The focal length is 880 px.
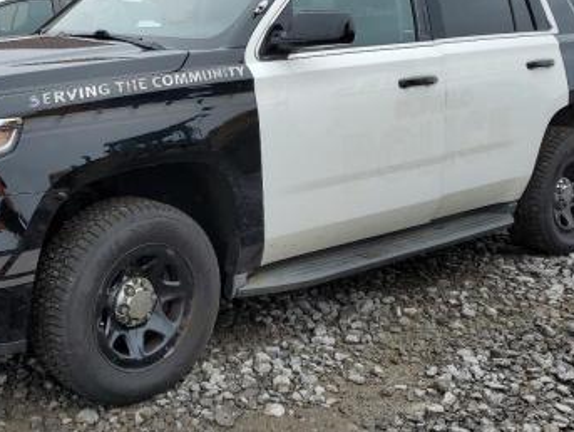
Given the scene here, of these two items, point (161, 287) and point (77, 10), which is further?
point (77, 10)

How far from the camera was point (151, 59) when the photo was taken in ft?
11.1

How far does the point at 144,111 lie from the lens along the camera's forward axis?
10.7 feet

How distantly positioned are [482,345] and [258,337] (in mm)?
1044

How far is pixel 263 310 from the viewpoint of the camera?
14.8 feet

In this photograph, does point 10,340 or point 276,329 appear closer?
point 10,340

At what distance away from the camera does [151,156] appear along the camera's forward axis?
3281 millimetres

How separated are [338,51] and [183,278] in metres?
1.27

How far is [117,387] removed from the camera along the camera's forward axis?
3322 millimetres

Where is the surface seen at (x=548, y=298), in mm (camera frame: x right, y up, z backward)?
(1381, -434, -4899)

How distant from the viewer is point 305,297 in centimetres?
469

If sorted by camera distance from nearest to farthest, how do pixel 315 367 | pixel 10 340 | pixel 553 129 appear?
pixel 10 340 → pixel 315 367 → pixel 553 129

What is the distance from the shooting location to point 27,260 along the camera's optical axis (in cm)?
299

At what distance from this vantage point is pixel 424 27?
173 inches

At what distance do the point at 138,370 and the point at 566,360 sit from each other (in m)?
1.96

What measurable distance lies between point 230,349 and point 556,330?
1622mm

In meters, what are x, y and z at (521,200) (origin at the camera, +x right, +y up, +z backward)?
(1.36, 0.10, -5.30)

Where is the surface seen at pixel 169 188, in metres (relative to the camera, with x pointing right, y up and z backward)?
(-0.48, 0.11, -3.57)

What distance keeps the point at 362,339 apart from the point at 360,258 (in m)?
0.38

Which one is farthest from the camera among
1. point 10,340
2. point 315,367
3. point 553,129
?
point 553,129

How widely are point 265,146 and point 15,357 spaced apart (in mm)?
1447

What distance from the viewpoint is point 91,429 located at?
10.8 ft
